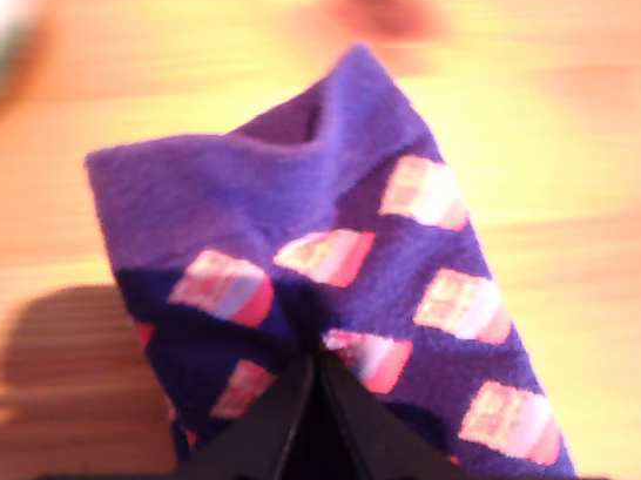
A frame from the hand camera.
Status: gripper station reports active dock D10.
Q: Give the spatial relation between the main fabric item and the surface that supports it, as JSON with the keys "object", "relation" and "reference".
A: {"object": "sock", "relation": "on", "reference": "wooden surface"}
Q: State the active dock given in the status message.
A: D10
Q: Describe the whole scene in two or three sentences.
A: A dark blue or purple sock-like piece of fabric with pink and white patches fills the middle of the view, its open end towards the top. It rests on a light wooden surface, with a blurry reddish spot near the top edge and a dark shape at the bottom edge. The background is out of focus and brightly lit on the right.
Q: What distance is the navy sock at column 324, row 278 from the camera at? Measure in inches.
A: 4.5 inches
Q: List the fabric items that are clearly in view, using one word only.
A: sock
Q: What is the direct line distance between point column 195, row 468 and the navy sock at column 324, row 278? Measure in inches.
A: 1.9 inches
